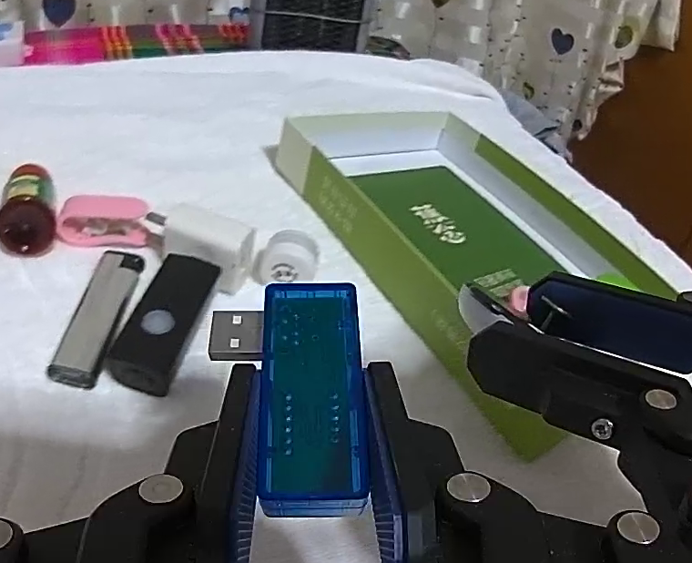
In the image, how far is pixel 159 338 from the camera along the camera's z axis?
21.1cm

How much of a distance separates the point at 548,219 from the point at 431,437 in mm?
298

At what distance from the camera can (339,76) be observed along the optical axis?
48.8cm

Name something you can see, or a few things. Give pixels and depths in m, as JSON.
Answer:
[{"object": "black remote", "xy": [161, 323], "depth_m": 0.216}, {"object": "white round cap", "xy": [285, 258], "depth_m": 0.261}, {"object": "white charger", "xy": [207, 240], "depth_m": 0.248}, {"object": "lighter", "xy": [94, 318], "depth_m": 0.222}, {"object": "brown bottle", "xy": [25, 209], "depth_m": 0.229}, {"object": "pink clip", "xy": [98, 222], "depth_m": 0.260}]

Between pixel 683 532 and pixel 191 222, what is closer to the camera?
pixel 683 532

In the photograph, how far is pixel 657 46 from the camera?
2.985 ft

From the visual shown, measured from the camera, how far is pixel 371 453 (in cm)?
9.9

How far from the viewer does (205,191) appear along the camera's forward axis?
1.063 ft

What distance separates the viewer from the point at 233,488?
8.1 cm

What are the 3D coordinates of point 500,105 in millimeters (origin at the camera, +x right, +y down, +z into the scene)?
(161, -178, 542)

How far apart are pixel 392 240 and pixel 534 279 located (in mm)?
108

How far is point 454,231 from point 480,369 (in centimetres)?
22.3

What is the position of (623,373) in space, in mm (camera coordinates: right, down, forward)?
(58, 20, 107)

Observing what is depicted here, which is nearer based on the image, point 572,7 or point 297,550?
point 297,550

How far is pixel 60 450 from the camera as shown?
0.598 ft

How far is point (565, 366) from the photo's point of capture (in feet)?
0.38

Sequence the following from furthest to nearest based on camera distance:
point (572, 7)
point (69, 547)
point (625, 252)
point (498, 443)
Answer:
point (572, 7) > point (625, 252) > point (498, 443) > point (69, 547)
